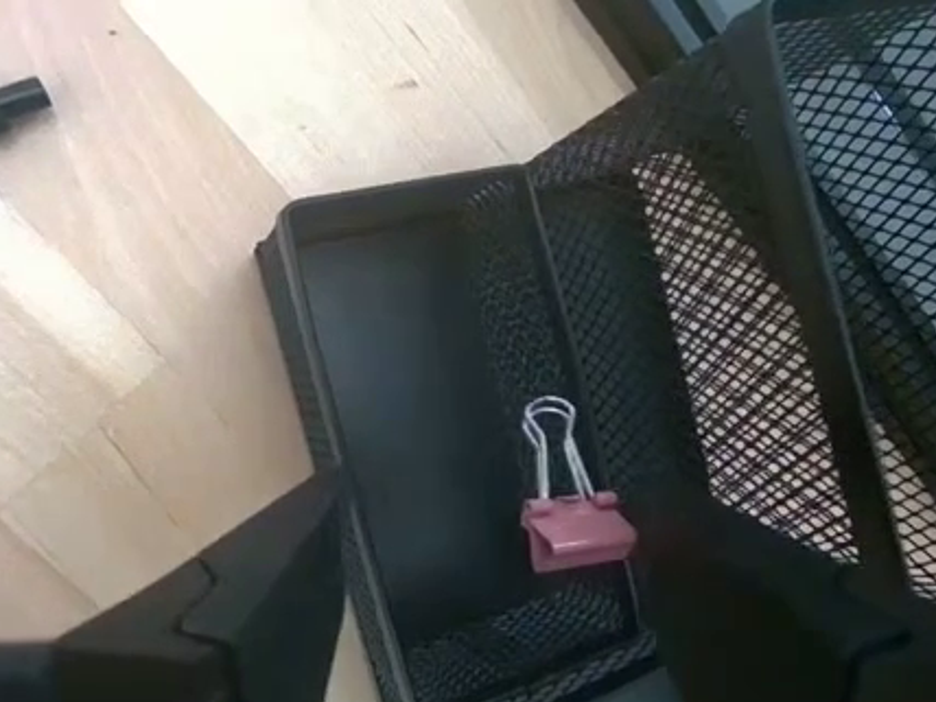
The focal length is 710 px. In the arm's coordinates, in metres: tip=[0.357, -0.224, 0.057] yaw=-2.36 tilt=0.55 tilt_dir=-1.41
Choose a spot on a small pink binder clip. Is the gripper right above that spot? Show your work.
Small pink binder clip: pixel (578, 528)
Where the gripper would land: (363, 488)
Error right in the image ≈ 0.010 m
Error up in the image ≈ -0.001 m
Image right, in the arm's axes = (cos(yaw), sin(yaw)) = (cos(-2.36), sin(-2.36)) = (-0.710, -0.704)
Image up, in the arm's axes = (-sin(yaw), cos(yaw)) = (0.704, -0.710)
Move = error right * image right + error up * image up = 0.010 * (-0.710, -0.704) + (-0.001) * (0.704, -0.710) = (-0.008, -0.006) m
Goal = tip + move = (0.357, -0.224) + (-0.008, -0.006) = (0.349, -0.230) m
Length of the move = sqrt((-0.008)^2 + (-0.006)^2) = 0.010 m
Lined up (within 0.02 m)? 0.010 < 0.02, so yes
